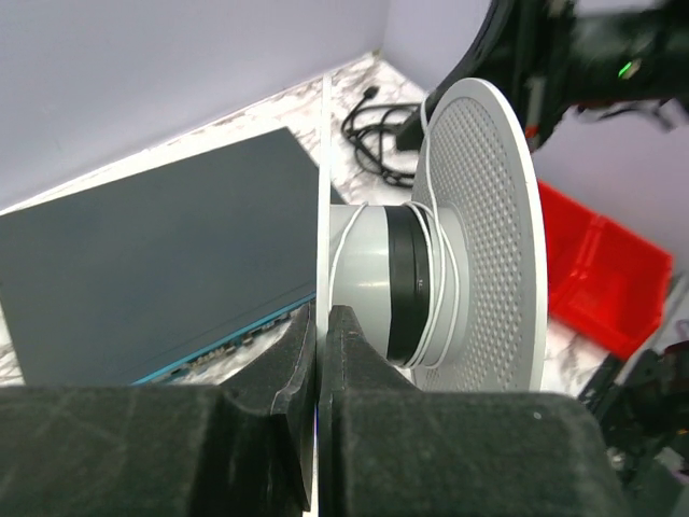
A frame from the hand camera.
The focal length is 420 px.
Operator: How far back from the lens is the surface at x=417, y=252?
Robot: About 17.7 centimeters.
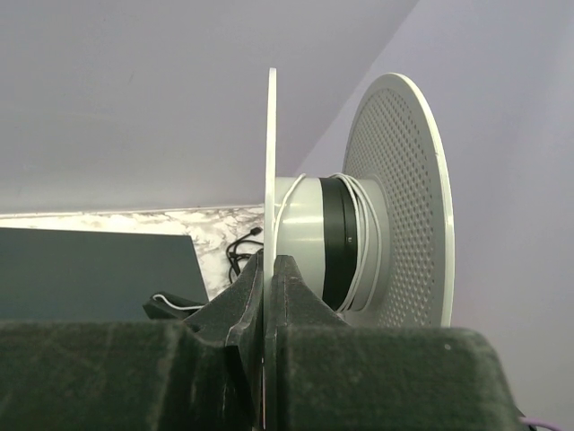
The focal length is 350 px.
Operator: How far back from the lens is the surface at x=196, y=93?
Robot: About 67.4 centimeters.
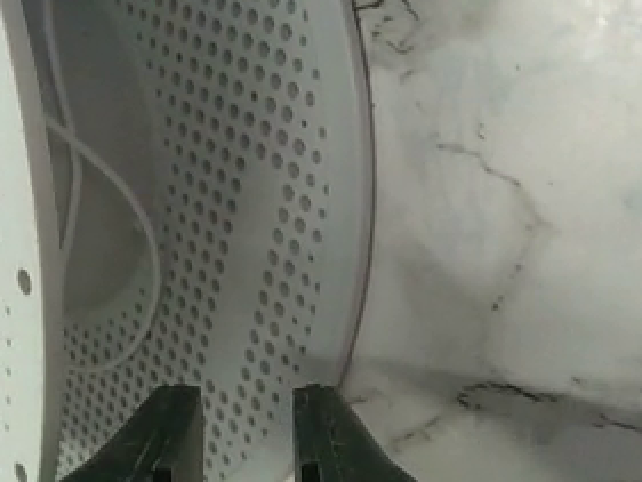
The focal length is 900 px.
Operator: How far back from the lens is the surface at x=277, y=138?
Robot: About 16.9 centimeters.
